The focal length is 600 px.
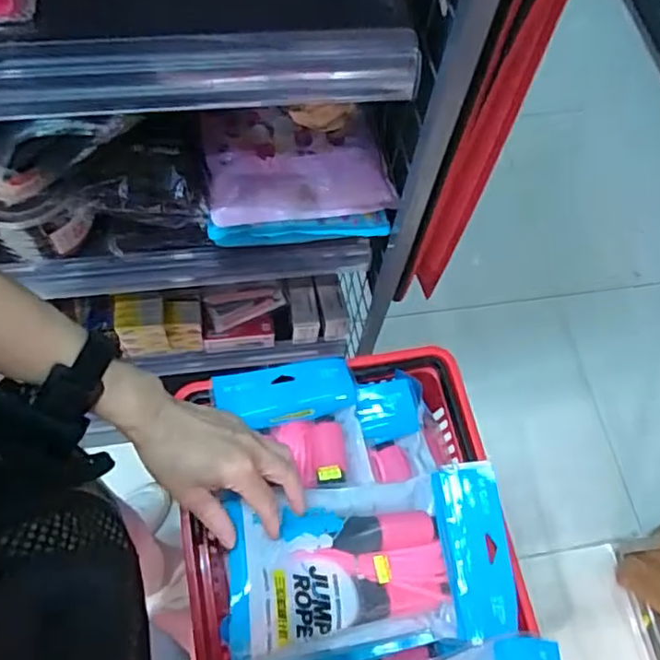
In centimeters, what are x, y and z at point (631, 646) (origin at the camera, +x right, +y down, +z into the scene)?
(63.8, 67.1, 126.3)

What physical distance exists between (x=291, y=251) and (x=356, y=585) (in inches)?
15.78

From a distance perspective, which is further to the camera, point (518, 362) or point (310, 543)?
point (518, 362)

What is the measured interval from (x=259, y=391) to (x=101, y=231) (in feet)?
0.858

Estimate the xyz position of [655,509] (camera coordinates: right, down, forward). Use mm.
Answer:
(822, 453, 1514)

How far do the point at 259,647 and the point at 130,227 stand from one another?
460 millimetres

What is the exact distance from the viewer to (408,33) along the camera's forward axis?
47.5 cm

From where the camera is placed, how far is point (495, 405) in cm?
154.5

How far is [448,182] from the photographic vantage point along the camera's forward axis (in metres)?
0.672

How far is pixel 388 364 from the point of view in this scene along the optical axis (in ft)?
2.219

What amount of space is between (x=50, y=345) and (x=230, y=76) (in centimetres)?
26.1

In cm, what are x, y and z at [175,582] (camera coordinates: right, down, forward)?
(-33.6, 54.6, 127.2)

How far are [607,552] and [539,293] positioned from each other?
65.0 centimetres

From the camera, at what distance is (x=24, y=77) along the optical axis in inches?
18.01

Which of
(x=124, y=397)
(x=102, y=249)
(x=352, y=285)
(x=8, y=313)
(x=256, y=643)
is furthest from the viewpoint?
(x=352, y=285)

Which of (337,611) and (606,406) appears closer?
(337,611)

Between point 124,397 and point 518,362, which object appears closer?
point 124,397

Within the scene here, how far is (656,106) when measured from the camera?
1.727m

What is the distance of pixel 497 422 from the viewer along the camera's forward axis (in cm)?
152.7

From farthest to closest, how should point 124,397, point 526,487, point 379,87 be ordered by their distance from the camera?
point 526,487, point 379,87, point 124,397

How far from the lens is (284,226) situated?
67.8 centimetres

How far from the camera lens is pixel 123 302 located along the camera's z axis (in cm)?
88.6

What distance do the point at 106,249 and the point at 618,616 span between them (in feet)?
4.193
